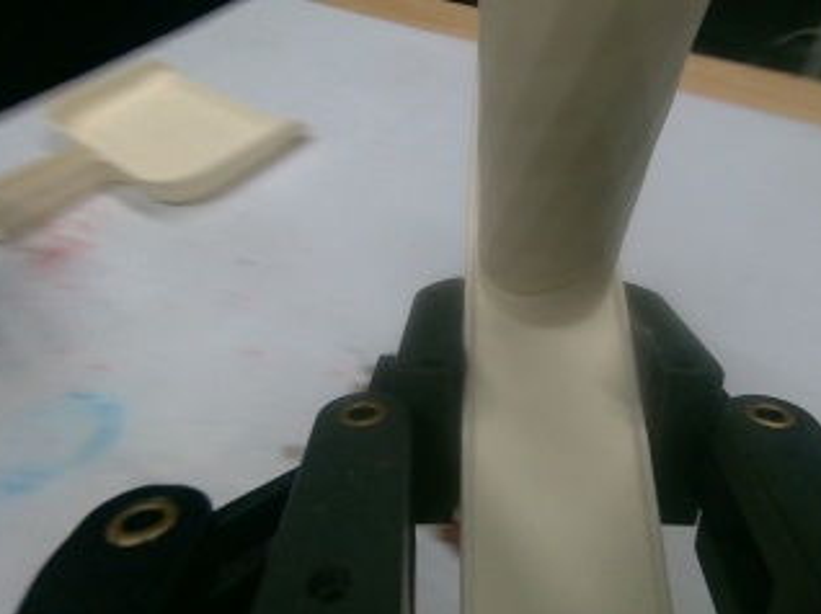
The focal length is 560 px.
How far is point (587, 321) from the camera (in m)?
0.09
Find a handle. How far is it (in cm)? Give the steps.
Location: (21, 199)
Edge pixels: (21, 169), (46, 220)
Size in the image = √((46 − 21)² + (220 − 169)²) = 57 px
Actual size ≈ 3.3 cm
Depth = focal length × actual size / size in the image = 560 × 3.3 / 57 = 32.4 cm
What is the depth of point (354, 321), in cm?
26.9
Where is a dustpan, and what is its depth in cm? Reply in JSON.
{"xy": [171, 140], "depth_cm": 38.1}
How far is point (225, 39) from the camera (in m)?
0.48
